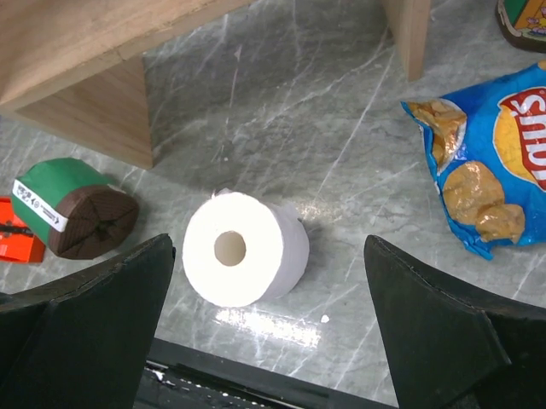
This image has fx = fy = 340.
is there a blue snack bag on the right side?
yes, there is
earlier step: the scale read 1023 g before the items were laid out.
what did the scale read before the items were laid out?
1023 g
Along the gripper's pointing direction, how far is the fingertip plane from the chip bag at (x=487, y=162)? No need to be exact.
15 cm or so.
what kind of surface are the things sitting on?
they're on a grey, marble-look surface with pale veins.
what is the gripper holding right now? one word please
nothing
